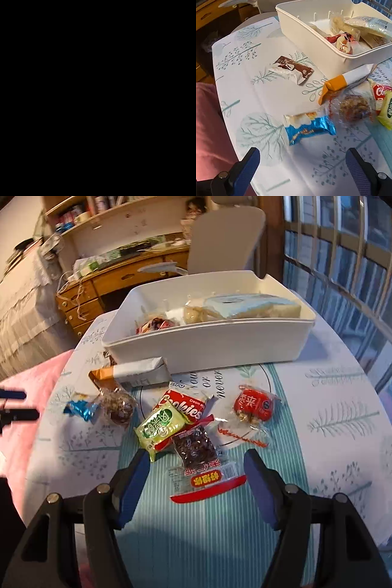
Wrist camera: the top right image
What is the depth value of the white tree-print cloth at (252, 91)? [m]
0.243m.
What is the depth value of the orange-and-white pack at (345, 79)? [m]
0.194m.
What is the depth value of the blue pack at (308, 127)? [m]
0.183m.
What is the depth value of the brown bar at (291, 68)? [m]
0.243m.
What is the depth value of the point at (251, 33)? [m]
0.345m.
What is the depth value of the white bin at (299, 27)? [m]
0.221m.
